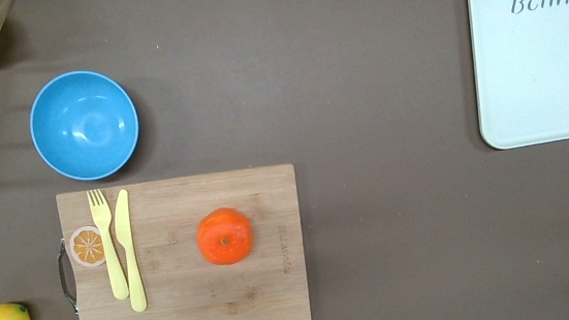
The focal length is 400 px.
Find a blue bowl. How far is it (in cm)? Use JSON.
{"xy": [83, 122], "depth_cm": 53.1}
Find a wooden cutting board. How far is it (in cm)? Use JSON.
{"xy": [202, 301], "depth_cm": 56.4}
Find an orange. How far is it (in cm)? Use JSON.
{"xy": [225, 241], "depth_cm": 49.6}
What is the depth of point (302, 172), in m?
0.558
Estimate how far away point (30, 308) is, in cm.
57.6
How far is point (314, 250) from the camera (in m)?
0.571
